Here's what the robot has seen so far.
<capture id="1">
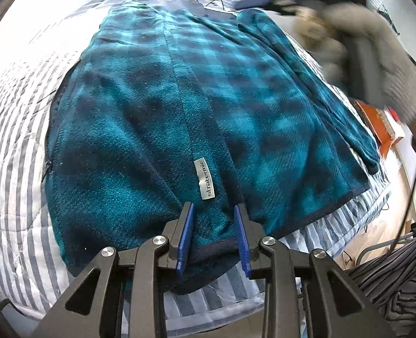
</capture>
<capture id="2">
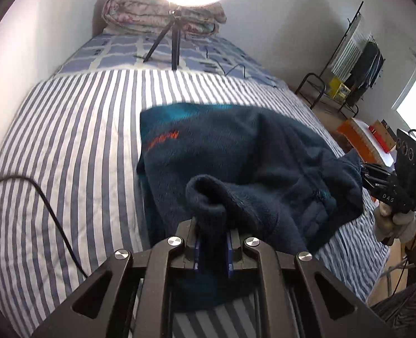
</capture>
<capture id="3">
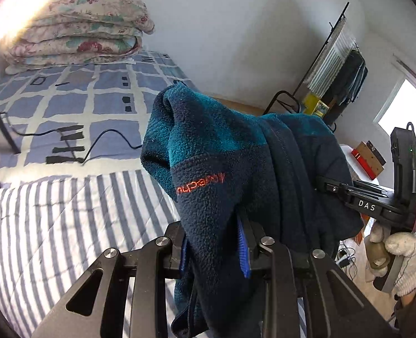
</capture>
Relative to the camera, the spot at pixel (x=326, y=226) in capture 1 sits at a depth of 15.9 centimeters.
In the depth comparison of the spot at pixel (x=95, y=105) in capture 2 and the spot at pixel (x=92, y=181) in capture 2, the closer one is the spot at pixel (x=92, y=181) in capture 2.
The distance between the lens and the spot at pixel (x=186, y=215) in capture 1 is 10.1 centimeters.
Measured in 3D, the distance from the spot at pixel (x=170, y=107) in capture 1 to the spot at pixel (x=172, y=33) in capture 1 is 17.9 centimeters.
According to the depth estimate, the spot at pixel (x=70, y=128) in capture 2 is 22.7 centimeters from the camera.
